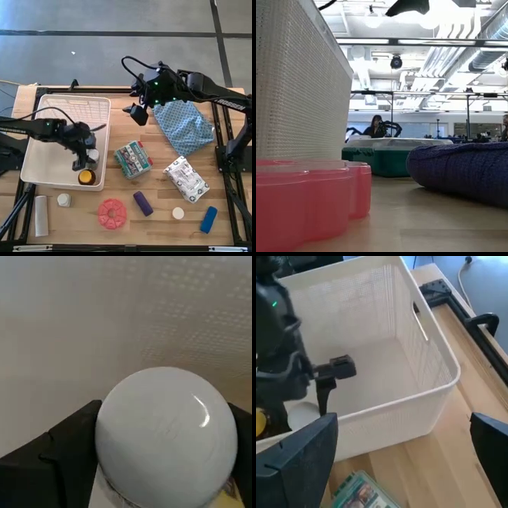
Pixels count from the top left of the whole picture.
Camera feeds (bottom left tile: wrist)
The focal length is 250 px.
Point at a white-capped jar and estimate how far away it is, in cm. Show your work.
Position in the image: (165, 432)
Opposite edges: (94, 437), (237, 437)
Apparent size = 237 - 94 = 143 px
Real size ≈ 4.9 cm
Depth = focal length * real size / apparent size = 250 * 4.9 / 143 = 8.6 cm
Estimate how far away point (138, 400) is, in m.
0.088
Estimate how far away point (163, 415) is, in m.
0.086
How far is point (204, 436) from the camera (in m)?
0.084
